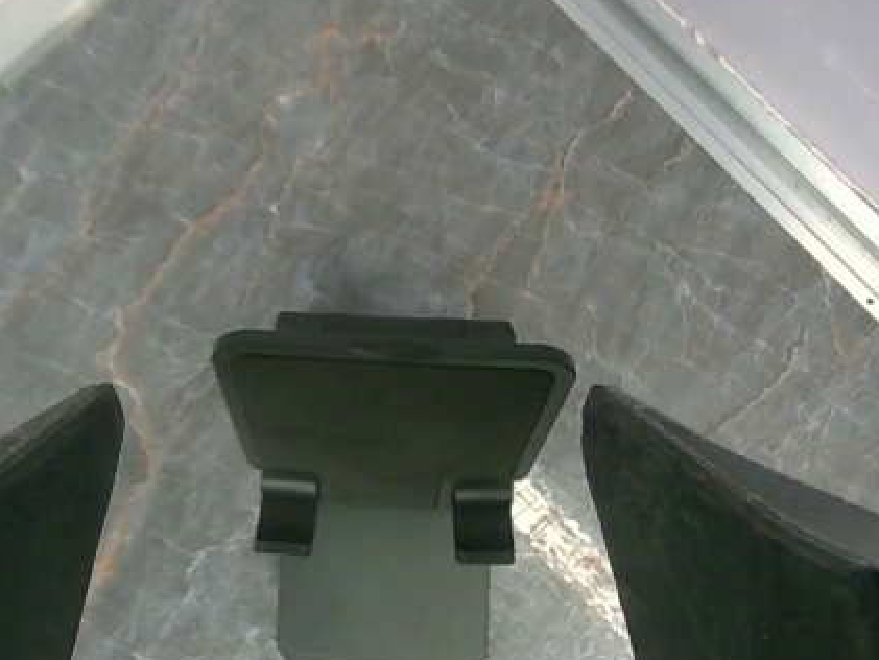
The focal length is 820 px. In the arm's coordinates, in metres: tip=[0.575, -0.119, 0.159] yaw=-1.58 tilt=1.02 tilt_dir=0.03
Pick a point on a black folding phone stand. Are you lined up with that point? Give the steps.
Black folding phone stand: pixel (389, 433)
Going straight down, the gripper lands at: (353, 405)
Error right in the image ≈ 0.007 m
Error up in the image ≈ -0.006 m
Image right, in the arm's axes = (cos(yaw), sin(yaw)) = (cos(-1.58), sin(-1.58)) = (-0.009, -1.000)
Image up, in the arm's axes = (-sin(yaw), cos(yaw)) = (1.000, -0.009)
Move = error right × image right + error up × image up = 0.007 × (-0.009, -1.000) + (-0.006) × (1.000, -0.009) = (-0.006, -0.007) m
Target = tip + move = (0.575, -0.119) + (-0.006, -0.007) = (0.569, -0.126) m
Distance to move = √((-0.006)² + (-0.007)²) = 0.009 m
Lined up (within 0.02 m)? 0.009 < 0.02, so yes
